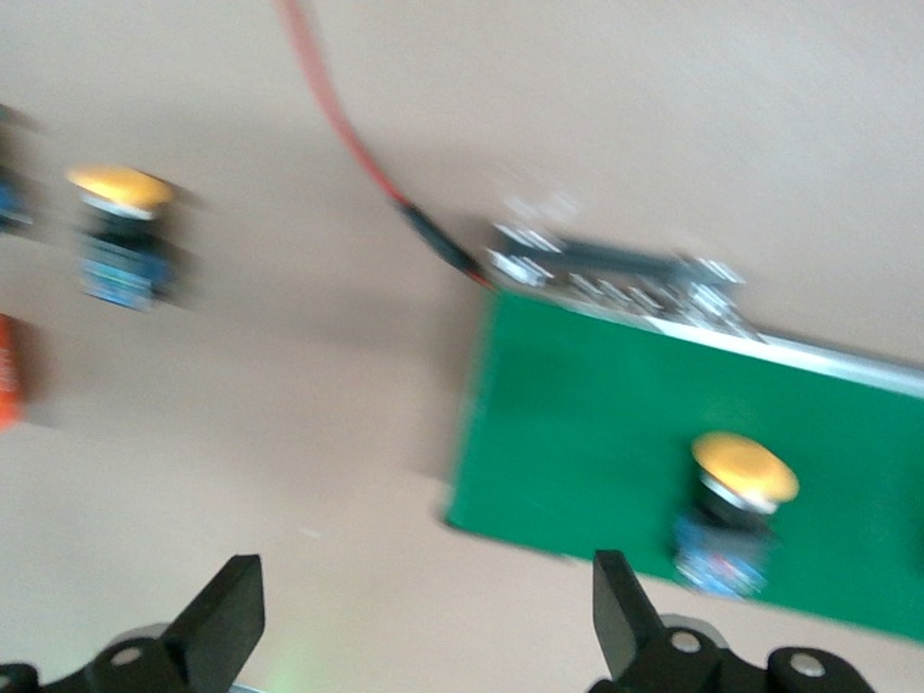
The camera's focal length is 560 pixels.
With the camera turned upside down around its lens axis, which side of the yellow button @ x=739, y=462 would the yellow-capped button @ x=133, y=191 be on, left or right?
A. left
B. right
B.
In Hebrew reading order, which of the yellow-capped button @ x=133, y=191 or the yellow button @ x=739, y=462 would be read first?
A. the yellow-capped button
B. the yellow button
B.
